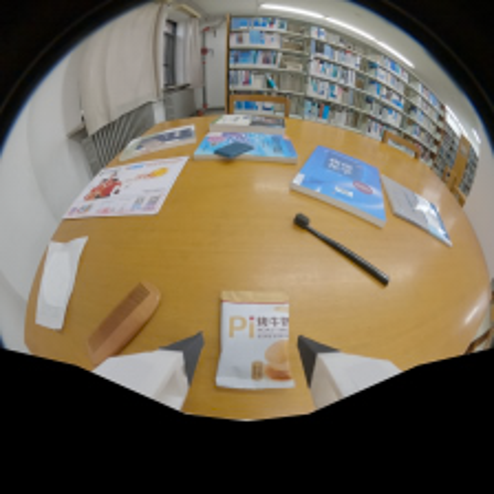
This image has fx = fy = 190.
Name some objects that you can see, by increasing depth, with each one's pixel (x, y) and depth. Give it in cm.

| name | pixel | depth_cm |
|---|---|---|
| white snack packet | [254, 327] | 17.9 |
| wooden comb | [137, 307] | 18.9 |
| black toothbrush | [301, 219] | 27.4 |
| magazine | [135, 188] | 34.4 |
| blue book | [345, 181] | 35.8 |
| blue book | [265, 146] | 44.0 |
| magazine | [155, 142] | 49.0 |
| magazine | [250, 124] | 53.1 |
| wooden chair | [285, 102] | 90.9 |

